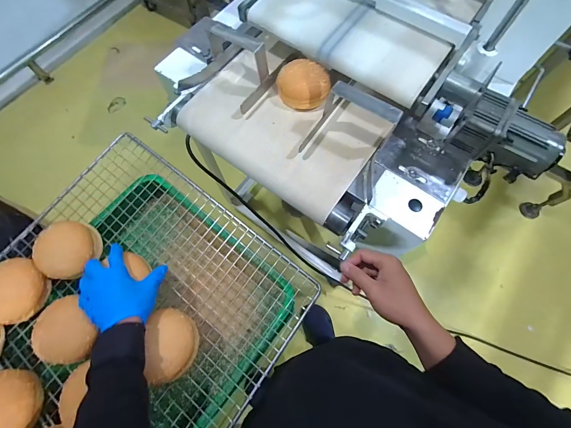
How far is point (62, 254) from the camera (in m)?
0.516
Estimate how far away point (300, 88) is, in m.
0.565
